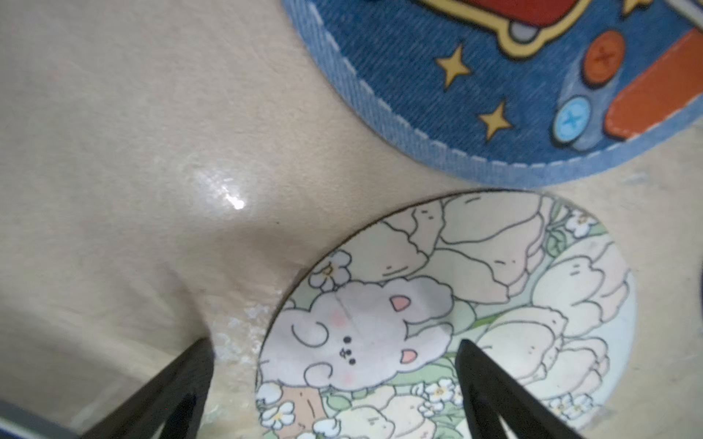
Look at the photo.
lens-to-dark blue coaster located at <513, 95> distance (cm) = 6.7
the flower-and-bunny coaster located at <456, 311> depth (cm) = 9.4
closer: pixel <441, 94> or pixel <550, 304> = pixel <441, 94>
pixel <563, 86> camera range (cm) = 6.8
camera-to-pixel <128, 270> distance (cm) = 7.7
depth at pixel <263, 53> (cm) = 6.1
depth reading for pixel <122, 236> (cm) = 7.3
